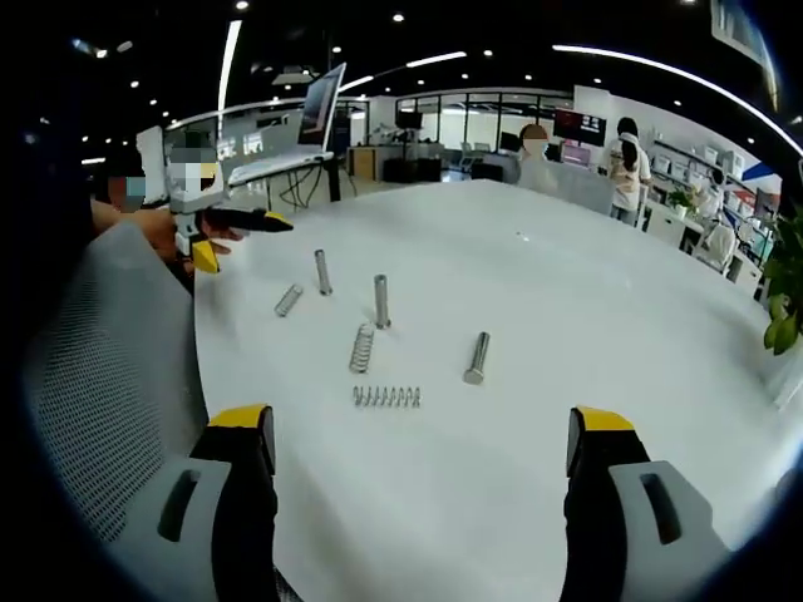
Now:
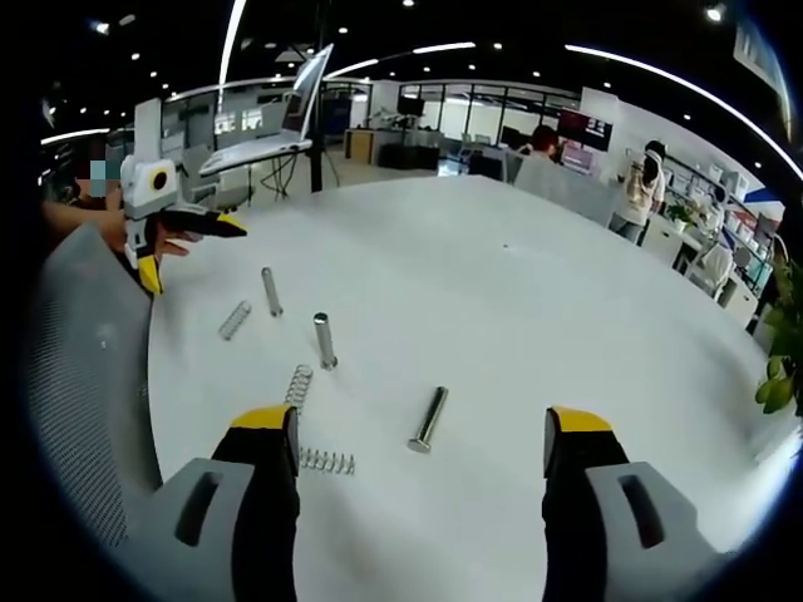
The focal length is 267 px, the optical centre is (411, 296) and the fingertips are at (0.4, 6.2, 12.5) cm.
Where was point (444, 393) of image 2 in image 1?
[487, 337]
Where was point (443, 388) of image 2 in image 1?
[486, 333]
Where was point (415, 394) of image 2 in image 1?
[462, 342]
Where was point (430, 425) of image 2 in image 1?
[481, 360]
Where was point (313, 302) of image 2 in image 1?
[360, 282]
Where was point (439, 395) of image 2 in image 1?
[483, 339]
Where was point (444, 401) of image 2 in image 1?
[488, 343]
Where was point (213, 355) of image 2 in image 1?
[270, 330]
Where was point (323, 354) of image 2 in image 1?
[379, 316]
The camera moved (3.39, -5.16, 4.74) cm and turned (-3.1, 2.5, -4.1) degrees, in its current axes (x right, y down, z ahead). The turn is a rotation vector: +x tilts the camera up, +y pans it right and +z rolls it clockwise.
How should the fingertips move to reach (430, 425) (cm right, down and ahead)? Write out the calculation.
Match in image 1: (481, 360)
Lens distortion: too large to triangulate
Estimated depth ≈ 18.8 cm
Right of the camera ≈ 1.5 cm
Down from the camera ≈ 9.9 cm
Offset = (right, down, depth) - fingertips = (1.5, 9.9, 18.8) - (0.4, 6.2, 12.5) = (1.1, 3.7, 6.3) cm
Between the fingers? no
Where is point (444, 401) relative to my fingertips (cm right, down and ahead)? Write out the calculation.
Match in image 1: (488, 343)
Lens distortion: too large to triangulate
Estimated depth ≈ 21.2 cm
Right of the camera ≈ 2.8 cm
Down from the camera ≈ 8.9 cm
Offset = (right, down, depth) - fingertips = (2.8, 8.9, 21.2) - (0.4, 6.2, 12.5) = (2.4, 2.7, 8.7) cm
Between the fingers? no
